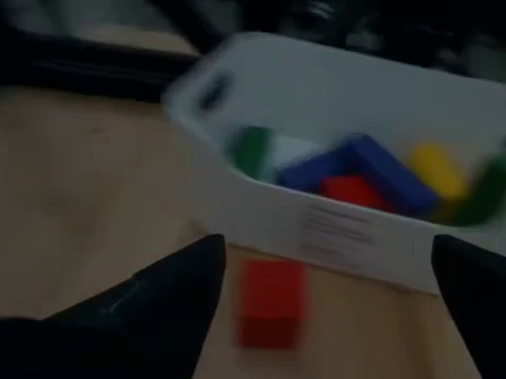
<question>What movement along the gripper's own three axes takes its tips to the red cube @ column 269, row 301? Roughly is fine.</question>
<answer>The move is 2 centimeters left, 4 centimeters down and 3 centimeters forward.</answer>
